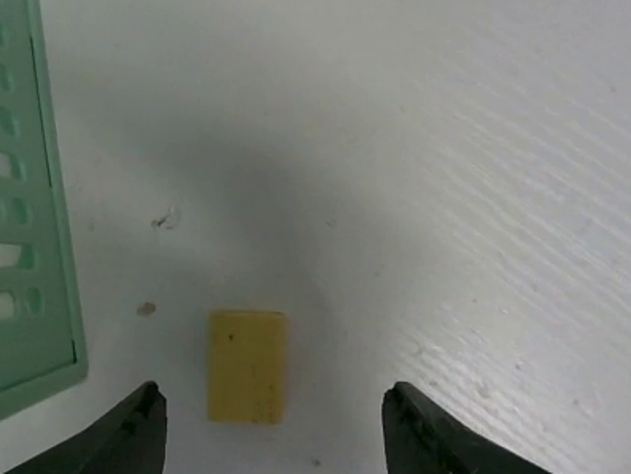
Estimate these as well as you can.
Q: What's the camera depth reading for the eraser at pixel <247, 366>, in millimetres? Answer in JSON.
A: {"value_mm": 183}
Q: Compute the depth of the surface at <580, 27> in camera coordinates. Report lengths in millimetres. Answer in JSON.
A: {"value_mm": 196}
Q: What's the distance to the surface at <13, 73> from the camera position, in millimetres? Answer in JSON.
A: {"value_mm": 169}
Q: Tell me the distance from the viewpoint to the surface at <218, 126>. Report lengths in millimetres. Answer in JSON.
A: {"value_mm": 192}
